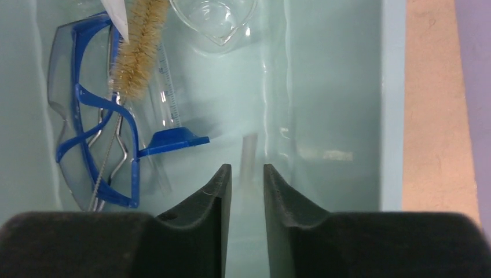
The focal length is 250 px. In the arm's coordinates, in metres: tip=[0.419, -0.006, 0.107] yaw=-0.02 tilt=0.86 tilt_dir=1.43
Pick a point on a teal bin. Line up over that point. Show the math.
Teal bin: pixel (292, 98)
Where the gripper would land: (234, 154)
Offset right in the image: about 0.048 m
Offset up in the image: about 0.051 m
Image right, in the arm's axes = (cos(yaw), sin(yaw)) = (cos(-0.02), sin(-0.02)) = (1.000, -0.020)
Image up, in the arm's axes = (-sin(yaw), cos(yaw)) = (0.020, 1.000)
Move = offset right * image right + offset up * image up = 0.048 * (1.000, -0.020) + 0.051 * (0.020, 1.000) = (0.049, 0.050) m
New position = tip + move = (0.419, -0.006) + (0.049, 0.050) = (0.468, 0.044) m
Length of the move = sqrt(0.049^2 + 0.050^2) = 0.070 m
Lined up before the move (within 0.02 m)? 0.070 >= 0.02, so no
